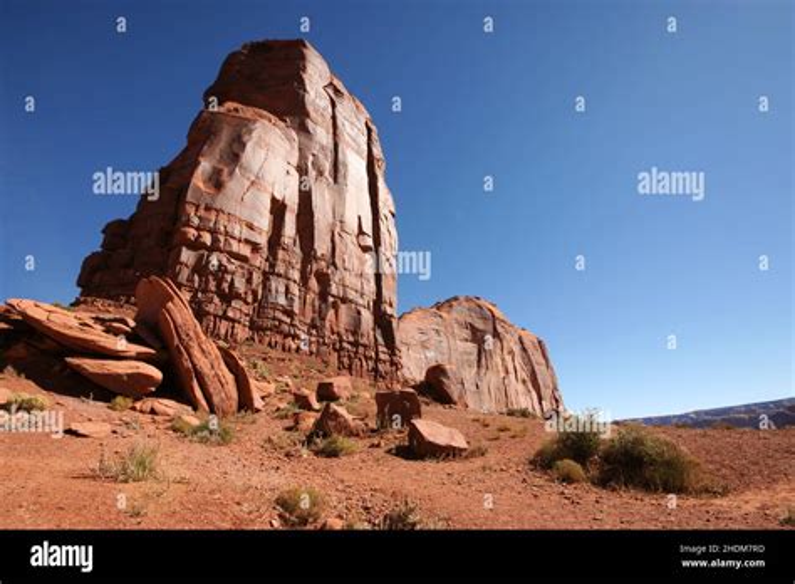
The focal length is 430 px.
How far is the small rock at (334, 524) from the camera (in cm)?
623.4
